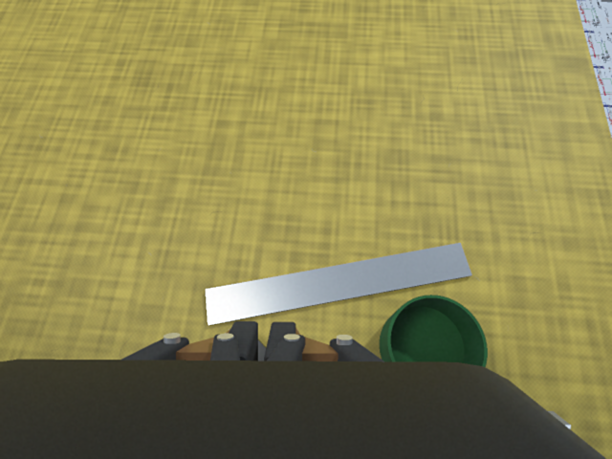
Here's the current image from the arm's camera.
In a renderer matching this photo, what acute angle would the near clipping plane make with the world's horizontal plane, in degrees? 21
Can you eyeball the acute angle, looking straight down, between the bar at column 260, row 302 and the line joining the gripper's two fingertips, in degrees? 10
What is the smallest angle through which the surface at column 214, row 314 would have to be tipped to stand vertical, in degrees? 90
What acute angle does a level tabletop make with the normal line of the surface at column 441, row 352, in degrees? 90
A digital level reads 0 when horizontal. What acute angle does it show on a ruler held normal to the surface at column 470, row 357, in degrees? 1
